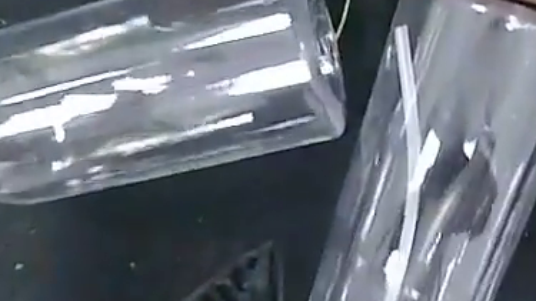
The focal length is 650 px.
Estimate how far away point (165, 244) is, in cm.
18.6
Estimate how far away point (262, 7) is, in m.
0.13
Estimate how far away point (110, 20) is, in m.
0.14
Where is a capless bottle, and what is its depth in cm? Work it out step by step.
Pixel: (142, 93)
Endpoints: (93, 3), (134, 182)
Apparent span = √((134 − 93)² + (182 − 3)²) = 184 px
Real span ≈ 4.1 cm
Depth = focal length × real span / apparent span = 650 × 4.1 / 184 = 14.5 cm
